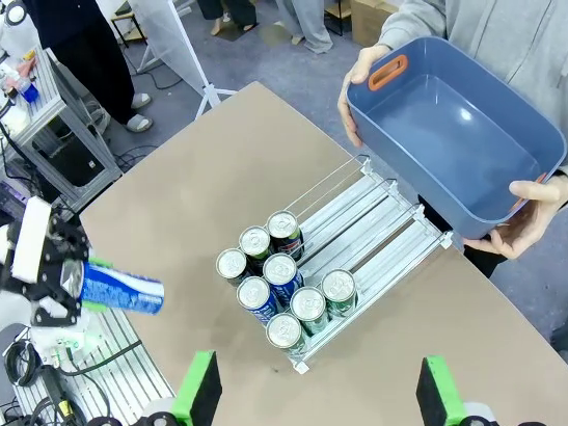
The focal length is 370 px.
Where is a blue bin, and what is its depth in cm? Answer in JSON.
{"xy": [441, 120], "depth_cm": 55.6}
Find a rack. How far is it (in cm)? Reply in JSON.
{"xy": [362, 229], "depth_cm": 72.7}
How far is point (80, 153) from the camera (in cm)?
179.2
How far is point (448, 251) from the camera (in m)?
0.696
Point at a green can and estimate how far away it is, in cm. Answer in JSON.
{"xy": [337, 285], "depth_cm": 55.1}
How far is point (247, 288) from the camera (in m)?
0.563
